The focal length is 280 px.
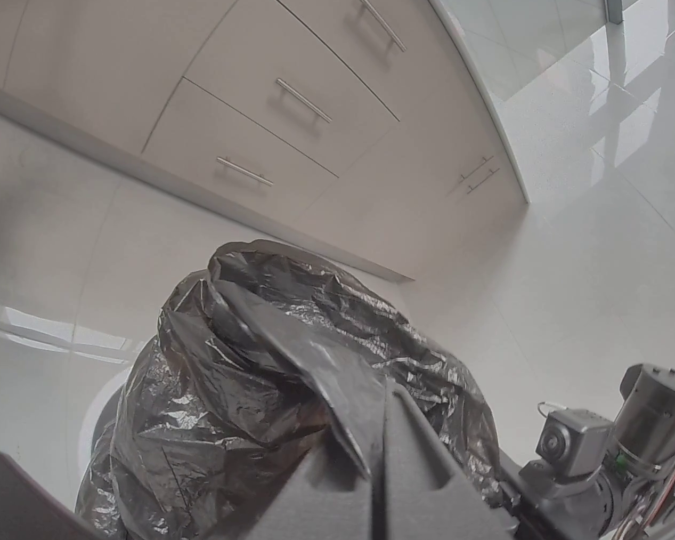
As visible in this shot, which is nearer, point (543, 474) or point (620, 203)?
point (543, 474)

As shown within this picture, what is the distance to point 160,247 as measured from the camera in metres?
0.610

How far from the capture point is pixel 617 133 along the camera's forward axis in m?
0.755

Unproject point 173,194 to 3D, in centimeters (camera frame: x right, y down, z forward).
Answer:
(-47.4, -20.5, 71.5)

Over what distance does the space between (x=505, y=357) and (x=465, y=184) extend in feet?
2.413

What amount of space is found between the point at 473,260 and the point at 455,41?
96.0 cm

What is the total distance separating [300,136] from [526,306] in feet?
3.487

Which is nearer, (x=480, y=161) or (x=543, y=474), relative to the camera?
(x=543, y=474)

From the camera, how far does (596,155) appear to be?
0.829 metres

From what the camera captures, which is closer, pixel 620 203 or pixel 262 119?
pixel 262 119

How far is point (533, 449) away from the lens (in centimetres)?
81.6

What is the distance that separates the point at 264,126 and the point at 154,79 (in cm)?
25.5

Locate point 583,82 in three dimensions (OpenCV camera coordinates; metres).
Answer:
(1.254, -0.957, 0.873)

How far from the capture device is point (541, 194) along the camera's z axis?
100.7cm

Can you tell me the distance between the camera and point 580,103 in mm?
890

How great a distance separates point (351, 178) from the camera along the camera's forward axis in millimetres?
744

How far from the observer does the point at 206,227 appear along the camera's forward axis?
0.754 metres

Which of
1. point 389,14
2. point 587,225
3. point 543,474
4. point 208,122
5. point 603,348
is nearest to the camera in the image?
point 543,474

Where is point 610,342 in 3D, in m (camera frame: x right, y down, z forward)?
(0.993, 0.303, 0.710)

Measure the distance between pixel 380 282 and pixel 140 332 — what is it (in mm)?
1052

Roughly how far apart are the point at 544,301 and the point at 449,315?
433mm

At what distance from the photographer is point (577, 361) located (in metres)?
0.788

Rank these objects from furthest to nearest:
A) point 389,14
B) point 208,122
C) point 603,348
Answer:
point 603,348 → point 208,122 → point 389,14
